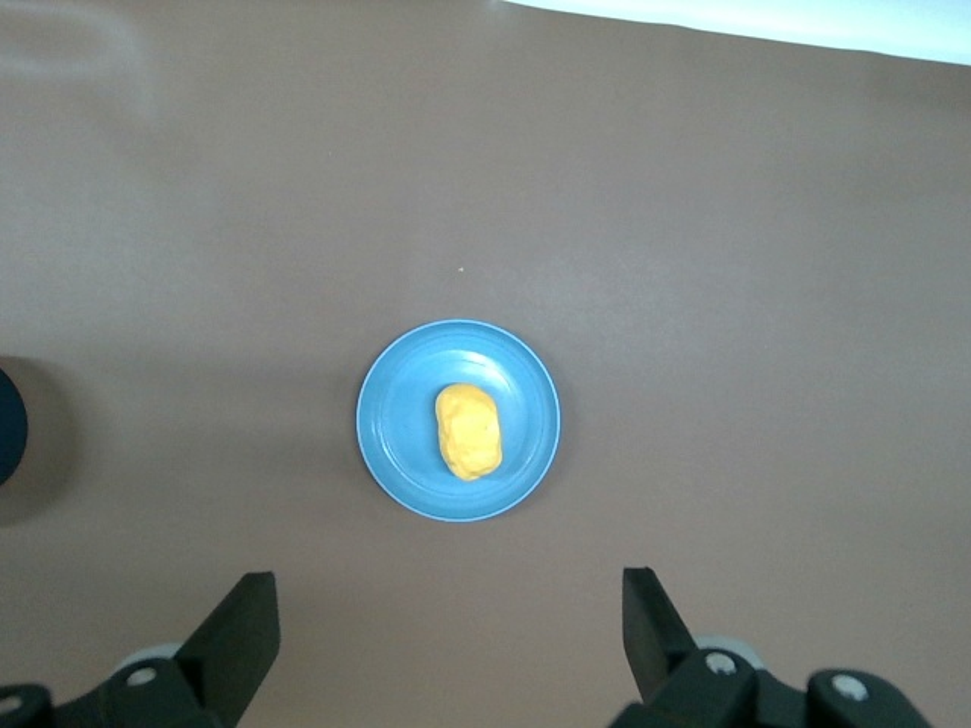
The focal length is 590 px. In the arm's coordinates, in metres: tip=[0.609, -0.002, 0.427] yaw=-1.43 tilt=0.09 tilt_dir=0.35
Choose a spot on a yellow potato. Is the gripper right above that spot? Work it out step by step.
Yellow potato: at (471, 439)
Going straight down, the gripper lands at: (481, 418)
Error right in the picture ≈ -0.010 m
Error up in the picture ≈ -0.019 m
Picture right, in the arm's axes = (cos(yaw), sin(yaw)) = (cos(-1.43), sin(-1.43)) = (0.140, -0.990)
Picture up, in the arm's axes = (-sin(yaw), cos(yaw)) = (0.990, 0.140)
Move = error right × picture right + error up × picture up = -0.010 × (0.140, -0.990) + (-0.019) × (0.990, 0.140) = (-0.020, 0.007) m
Target = tip + move = (0.609, -0.002) + (-0.020, 0.007) = (0.589, 0.005) m
Length of the move = √((-0.020)² + 0.007²) = 0.021 m
Lined up (within 0.02 m)? 0.021 ≥ 0.02, so no
